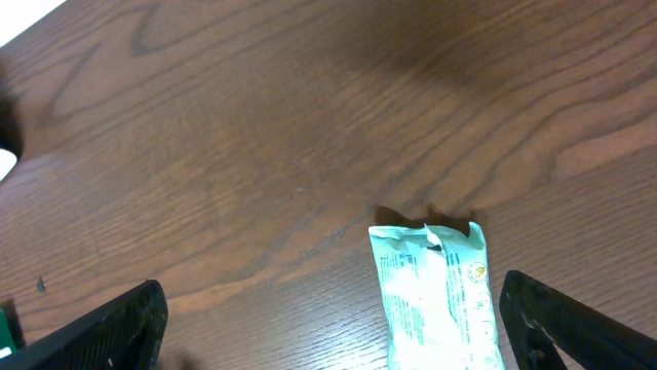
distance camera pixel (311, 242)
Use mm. 268 millimeters
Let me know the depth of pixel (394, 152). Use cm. 25.3 centimeters
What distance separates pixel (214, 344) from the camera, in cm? 28.9 centimeters
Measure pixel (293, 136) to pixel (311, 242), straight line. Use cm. 8.8 centimeters
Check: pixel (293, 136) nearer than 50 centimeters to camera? Yes
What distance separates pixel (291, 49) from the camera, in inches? 10.9 inches
